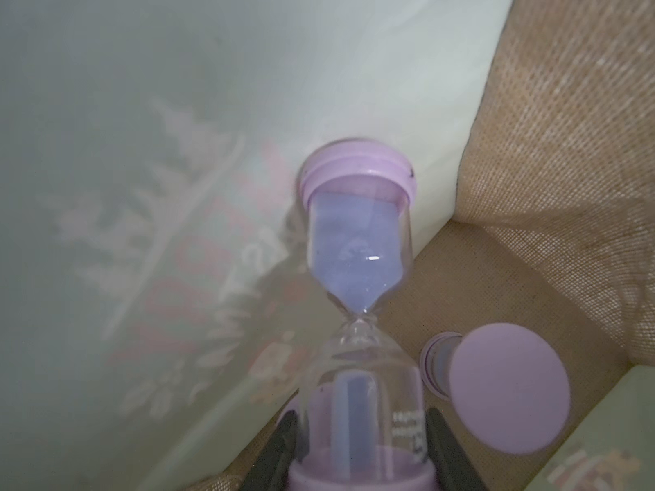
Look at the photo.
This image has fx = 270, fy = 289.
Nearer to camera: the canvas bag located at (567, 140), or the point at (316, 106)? The point at (316, 106), I think.
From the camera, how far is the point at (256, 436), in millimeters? About 196 millimeters.
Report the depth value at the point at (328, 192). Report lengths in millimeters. It's about 93 millimeters away.
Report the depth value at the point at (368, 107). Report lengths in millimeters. It's 79 millimeters away.
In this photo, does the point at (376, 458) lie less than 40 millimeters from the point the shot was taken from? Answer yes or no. No
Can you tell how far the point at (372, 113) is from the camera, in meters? I'd say 0.082 meters.
